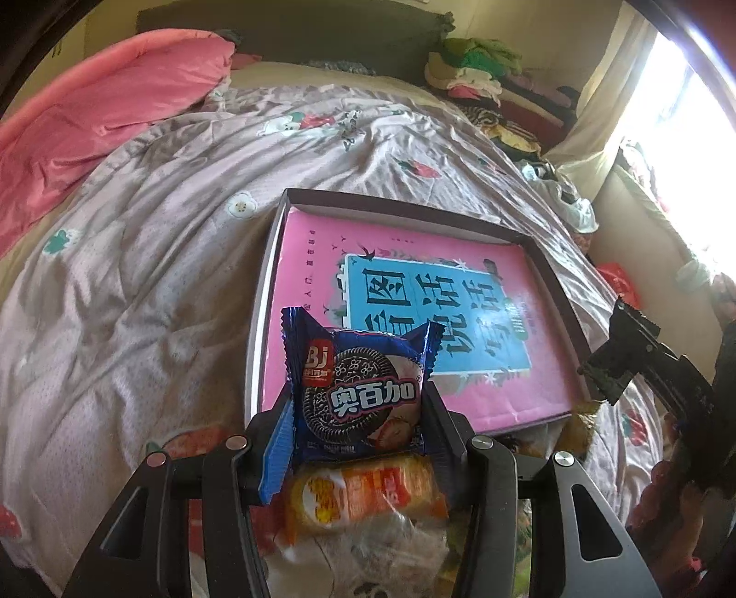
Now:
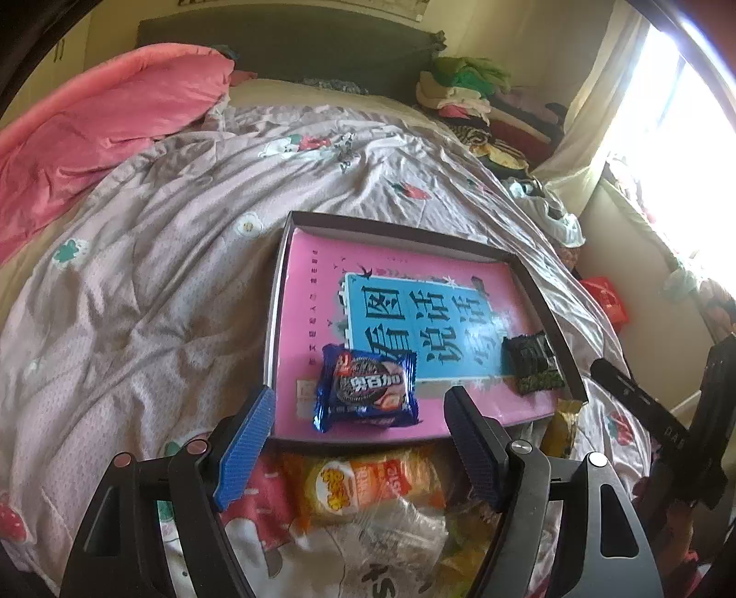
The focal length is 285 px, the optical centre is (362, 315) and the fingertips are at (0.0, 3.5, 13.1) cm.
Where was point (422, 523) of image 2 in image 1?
[420, 540]
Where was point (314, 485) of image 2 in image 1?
[301, 496]
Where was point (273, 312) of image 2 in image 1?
[263, 297]
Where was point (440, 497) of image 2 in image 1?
[443, 508]
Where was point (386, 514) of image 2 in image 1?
[381, 528]
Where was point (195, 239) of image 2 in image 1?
[184, 221]
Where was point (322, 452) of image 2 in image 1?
[312, 457]
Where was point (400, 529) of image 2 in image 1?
[395, 548]
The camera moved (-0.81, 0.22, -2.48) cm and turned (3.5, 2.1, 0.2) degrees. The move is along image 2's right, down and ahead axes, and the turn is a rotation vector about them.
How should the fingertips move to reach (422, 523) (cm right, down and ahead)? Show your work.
In image 1: (420, 540)
Lens distortion: too large to triangulate
Depth ≈ 12.8 cm
Right of the camera ≈ 3.4 cm
Down from the camera ≈ 11.9 cm
Offset = (right, down, depth) - fingertips = (3.4, 11.9, 12.8) - (0.0, 3.5, 13.1) = (3.4, 8.4, -0.3) cm
Between the fingers? no
